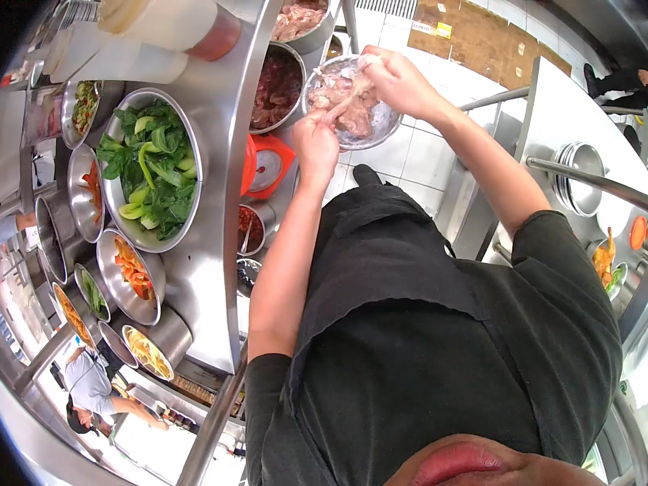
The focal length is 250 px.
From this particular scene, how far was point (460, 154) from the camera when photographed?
295mm

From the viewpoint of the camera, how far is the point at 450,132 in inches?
10.67

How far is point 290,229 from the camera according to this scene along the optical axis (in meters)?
0.35

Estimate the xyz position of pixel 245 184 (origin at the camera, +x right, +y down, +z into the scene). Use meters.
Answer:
(-0.147, -0.110, 0.441)

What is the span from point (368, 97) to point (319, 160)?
152 mm

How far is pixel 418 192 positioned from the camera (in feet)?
4.34

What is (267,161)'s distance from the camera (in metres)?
0.54

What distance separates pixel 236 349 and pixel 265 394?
0.18 metres

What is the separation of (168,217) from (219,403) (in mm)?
336

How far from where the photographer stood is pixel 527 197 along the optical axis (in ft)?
0.82

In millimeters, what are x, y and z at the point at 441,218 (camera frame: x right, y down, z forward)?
(615, -131, 1204)

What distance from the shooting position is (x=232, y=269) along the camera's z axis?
13.33 inches

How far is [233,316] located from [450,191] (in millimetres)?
1146

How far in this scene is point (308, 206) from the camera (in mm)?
348

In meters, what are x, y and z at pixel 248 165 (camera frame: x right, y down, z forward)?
(-0.139, -0.142, 0.426)

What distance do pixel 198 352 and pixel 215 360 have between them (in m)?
0.04

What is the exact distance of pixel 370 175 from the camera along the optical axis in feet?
4.46
